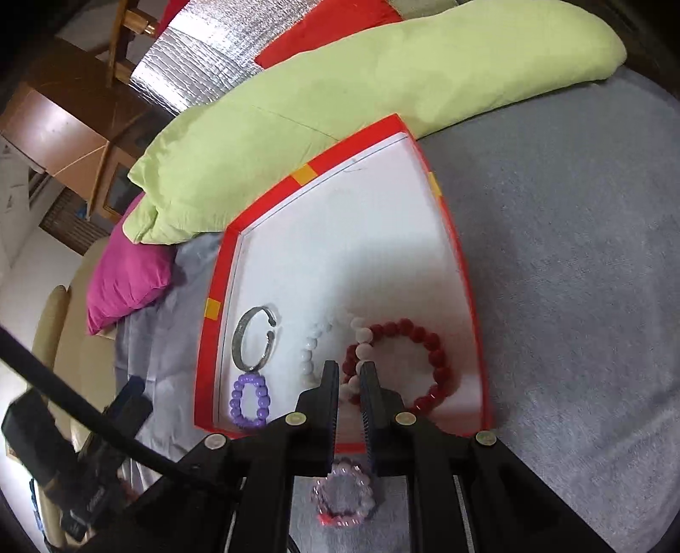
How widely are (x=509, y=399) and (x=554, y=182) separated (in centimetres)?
14.7

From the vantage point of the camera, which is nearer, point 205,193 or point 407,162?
point 407,162

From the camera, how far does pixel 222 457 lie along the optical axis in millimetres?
59

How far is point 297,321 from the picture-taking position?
20.8 centimetres

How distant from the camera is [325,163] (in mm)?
257

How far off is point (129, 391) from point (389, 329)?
24.8 centimetres

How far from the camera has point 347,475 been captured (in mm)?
135

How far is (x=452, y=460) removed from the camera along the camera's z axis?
65mm

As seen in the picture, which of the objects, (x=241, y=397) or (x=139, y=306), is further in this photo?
(x=139, y=306)

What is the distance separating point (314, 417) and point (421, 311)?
0.090 metres

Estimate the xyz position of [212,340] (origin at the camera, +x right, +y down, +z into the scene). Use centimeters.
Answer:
(-15.1, 4.6, 27.1)

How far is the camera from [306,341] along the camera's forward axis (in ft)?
0.618

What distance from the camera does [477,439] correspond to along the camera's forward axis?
66mm

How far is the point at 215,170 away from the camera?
0.275 m

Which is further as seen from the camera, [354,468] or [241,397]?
[241,397]

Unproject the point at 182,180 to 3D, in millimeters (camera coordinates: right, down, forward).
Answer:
(-228, -169, 289)

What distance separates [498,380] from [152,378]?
0.608 metres
